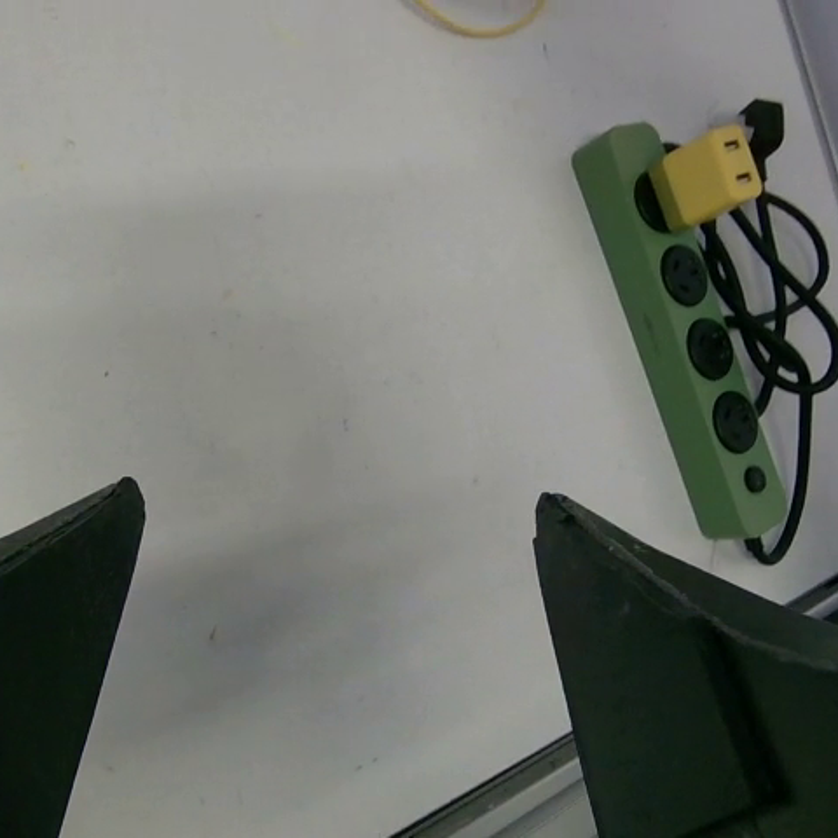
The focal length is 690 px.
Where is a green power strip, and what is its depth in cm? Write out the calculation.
Pixel: (659, 271)
Endpoints: (610, 132), (752, 537)
Apparent size = √((752 - 610)² + (537 - 132)²) = 429 px
Real size ≈ 24.3 cm
Distance from the camera = focal length · real size / apparent size = 690 · 24.3 / 429 = 39.1 cm
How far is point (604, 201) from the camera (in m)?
0.394
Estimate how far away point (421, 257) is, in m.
0.348
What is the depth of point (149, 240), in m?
0.288
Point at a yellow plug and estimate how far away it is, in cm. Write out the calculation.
Pixel: (709, 175)
Endpoints: (688, 144), (723, 214)
Apparent size = √((723 - 688)² + (214 - 144)²) = 78 px
Real size ≈ 4.2 cm
Distance from the camera = focal length · real size / apparent size = 690 · 4.2 / 78 = 37.2 cm
